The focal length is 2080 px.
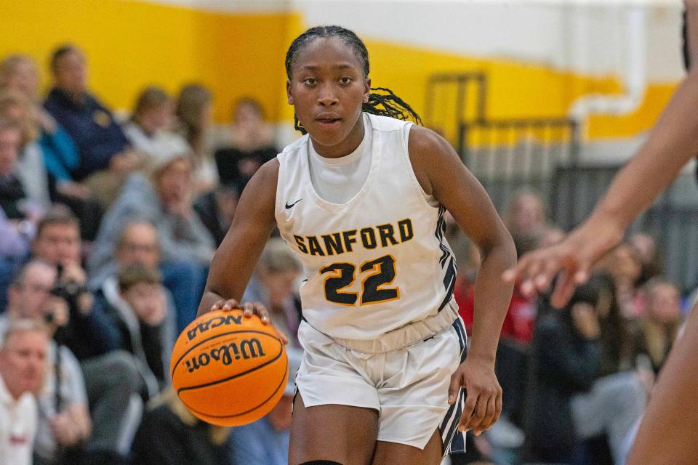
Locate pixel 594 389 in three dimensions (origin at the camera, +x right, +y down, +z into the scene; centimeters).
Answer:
(197, 126, 1672)

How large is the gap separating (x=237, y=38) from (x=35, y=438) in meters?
9.93

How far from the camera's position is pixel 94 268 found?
47.0 feet

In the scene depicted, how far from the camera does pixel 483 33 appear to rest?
26453 millimetres

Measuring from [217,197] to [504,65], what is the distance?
1147cm

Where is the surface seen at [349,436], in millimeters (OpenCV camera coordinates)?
(1, 714, 7293)

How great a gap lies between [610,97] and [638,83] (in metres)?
0.46

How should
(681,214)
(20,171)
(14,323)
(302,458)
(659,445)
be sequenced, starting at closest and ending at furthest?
(659,445), (302,458), (14,323), (20,171), (681,214)

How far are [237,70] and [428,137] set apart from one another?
14143mm

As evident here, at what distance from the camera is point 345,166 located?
773 cm

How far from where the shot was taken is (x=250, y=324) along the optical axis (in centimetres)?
751

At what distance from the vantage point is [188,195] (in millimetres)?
15586

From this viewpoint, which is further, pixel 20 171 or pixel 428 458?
pixel 20 171

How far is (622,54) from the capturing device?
29812 mm

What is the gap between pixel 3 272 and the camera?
13016 mm

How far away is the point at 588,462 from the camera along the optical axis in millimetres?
16594

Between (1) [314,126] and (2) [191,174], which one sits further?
(2) [191,174]

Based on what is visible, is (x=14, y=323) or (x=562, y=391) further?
(x=562, y=391)

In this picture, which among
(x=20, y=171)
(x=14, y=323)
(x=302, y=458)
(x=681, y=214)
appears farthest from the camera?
(x=681, y=214)

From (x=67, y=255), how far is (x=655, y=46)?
1769 centimetres

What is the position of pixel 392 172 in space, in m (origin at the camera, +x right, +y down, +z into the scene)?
(0.16, -0.22, 7.62)

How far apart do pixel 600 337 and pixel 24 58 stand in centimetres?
532

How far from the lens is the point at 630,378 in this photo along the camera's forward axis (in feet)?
54.9
